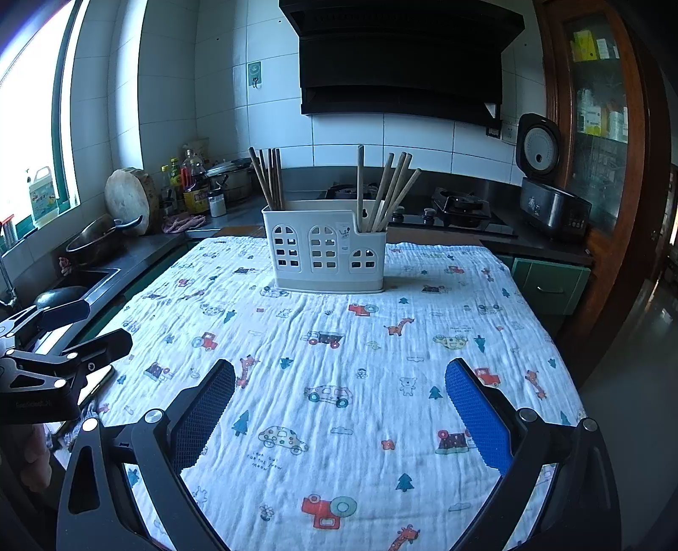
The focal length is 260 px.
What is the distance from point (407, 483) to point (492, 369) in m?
0.183

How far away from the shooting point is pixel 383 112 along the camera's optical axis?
0.916m

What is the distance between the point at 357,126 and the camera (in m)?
1.016

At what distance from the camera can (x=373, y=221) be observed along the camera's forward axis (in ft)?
1.184

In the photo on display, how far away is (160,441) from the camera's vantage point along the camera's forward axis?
52mm

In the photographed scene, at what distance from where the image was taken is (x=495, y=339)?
0.322 m

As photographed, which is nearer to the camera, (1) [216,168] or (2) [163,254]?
(2) [163,254]

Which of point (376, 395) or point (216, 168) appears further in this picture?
point (216, 168)

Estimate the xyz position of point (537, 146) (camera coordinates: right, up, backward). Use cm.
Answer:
(86.2, 61.6, -75.4)

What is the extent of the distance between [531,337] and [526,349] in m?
0.030

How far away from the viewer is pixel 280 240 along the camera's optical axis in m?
0.403

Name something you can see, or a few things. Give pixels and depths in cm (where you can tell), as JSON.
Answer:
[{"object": "gas hob", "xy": [449, 208], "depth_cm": 86.4}, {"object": "patterned cloth", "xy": [339, 360], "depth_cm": 31.0}, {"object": "pot", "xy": [229, 176]}, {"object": "round wooden board", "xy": [129, 199], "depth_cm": 72.3}, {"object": "wooden cabinet", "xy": [602, 127]}, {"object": "white utensil holder", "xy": [324, 250], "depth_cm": 40.0}]

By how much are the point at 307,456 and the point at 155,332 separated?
1.047 ft

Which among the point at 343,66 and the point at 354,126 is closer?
the point at 343,66

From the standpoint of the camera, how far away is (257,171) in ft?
1.202

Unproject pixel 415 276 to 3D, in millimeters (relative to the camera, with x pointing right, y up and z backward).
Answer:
(144, 22, -475)

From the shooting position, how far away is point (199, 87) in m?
0.937

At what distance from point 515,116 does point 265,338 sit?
1.381 meters
